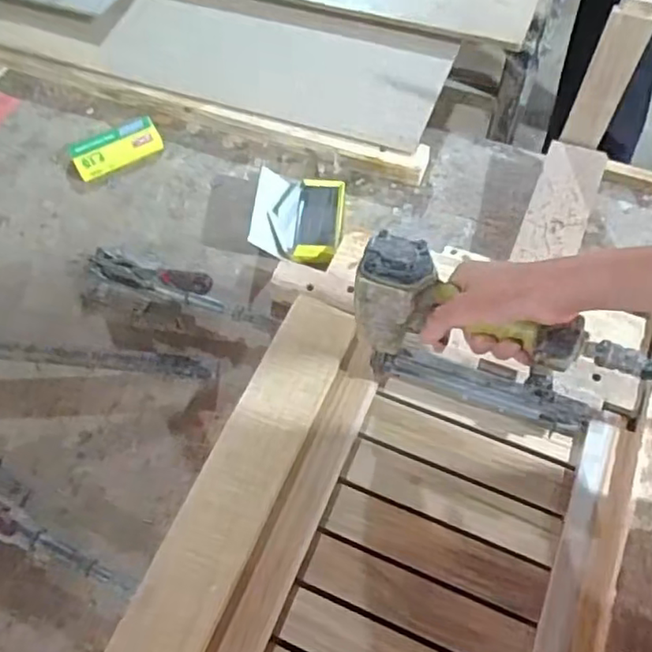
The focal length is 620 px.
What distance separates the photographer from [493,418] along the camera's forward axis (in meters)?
0.65

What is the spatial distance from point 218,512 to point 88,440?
0.634 feet

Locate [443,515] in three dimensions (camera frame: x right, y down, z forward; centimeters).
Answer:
(11.4, 18.4, 60.7)

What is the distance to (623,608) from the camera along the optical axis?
536 millimetres

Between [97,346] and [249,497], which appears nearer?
[249,497]

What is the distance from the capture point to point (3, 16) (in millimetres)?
974

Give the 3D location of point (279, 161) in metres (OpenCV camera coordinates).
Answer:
(-0.065, -0.230, 0.874)

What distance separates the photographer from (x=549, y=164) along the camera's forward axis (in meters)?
0.77

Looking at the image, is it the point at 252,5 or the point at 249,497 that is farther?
the point at 252,5

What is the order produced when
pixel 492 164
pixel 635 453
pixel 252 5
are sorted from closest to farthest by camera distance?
pixel 635 453 → pixel 492 164 → pixel 252 5

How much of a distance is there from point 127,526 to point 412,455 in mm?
297

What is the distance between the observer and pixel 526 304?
19.47 inches

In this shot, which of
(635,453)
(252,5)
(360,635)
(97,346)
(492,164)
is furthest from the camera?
(252,5)

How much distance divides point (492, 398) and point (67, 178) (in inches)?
25.27

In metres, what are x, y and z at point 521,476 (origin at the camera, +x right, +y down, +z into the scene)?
(0.195, 0.150, 0.623)

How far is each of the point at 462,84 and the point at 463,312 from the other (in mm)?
724

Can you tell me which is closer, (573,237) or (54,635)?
(54,635)

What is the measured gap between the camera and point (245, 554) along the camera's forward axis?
0.57 meters

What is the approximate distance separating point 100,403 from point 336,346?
27.6 centimetres

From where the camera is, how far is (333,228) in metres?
0.80

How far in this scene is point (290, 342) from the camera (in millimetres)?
675

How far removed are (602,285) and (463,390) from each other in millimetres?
195

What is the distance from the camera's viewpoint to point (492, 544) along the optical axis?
593 millimetres
